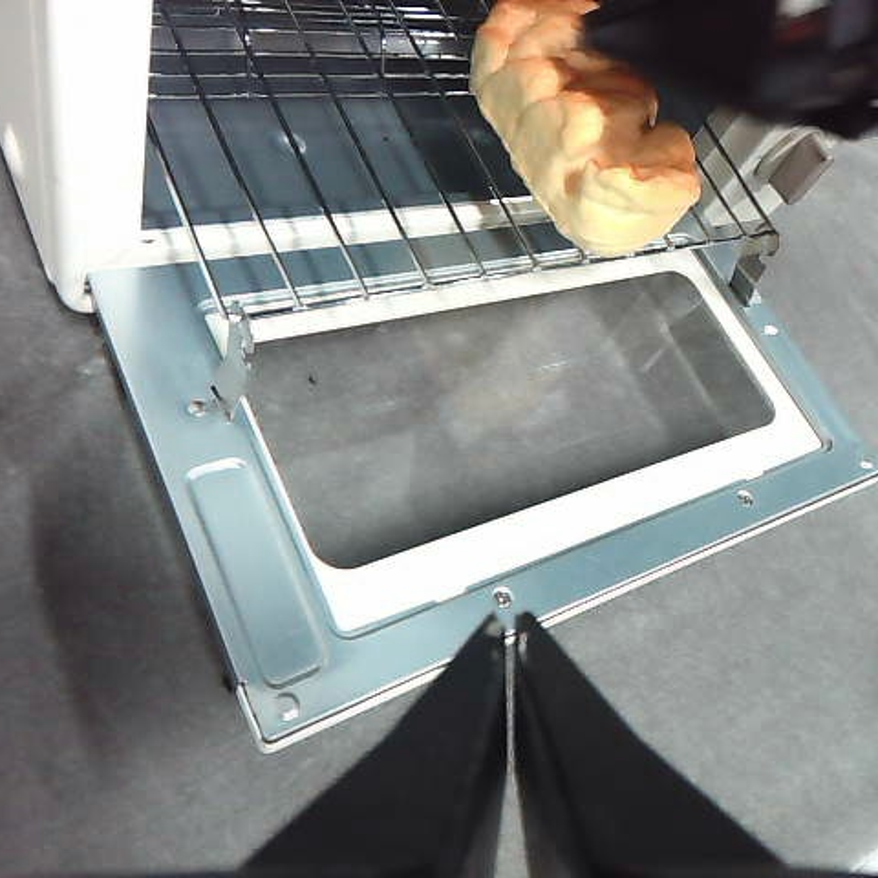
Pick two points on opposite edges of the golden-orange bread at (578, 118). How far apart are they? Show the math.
Physical size ≈ 5.3 cm
Endpoints: (514, 164), (639, 77)
Size in the image = √((639 − 514)² + (164 − 77)²) = 152 px
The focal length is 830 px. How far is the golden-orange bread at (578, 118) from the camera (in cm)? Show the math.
Depth = focal length × physical size ÷ size in the image = 830 × 5.3 ÷ 152 = 28.9 cm
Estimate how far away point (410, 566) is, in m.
0.257
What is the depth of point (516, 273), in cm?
34.6
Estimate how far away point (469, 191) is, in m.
0.376
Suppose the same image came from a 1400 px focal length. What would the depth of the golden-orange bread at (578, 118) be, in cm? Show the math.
Depth = focal length × physical size ÷ size in the image = 1400 × 5.3 ÷ 152 = 48.8 cm
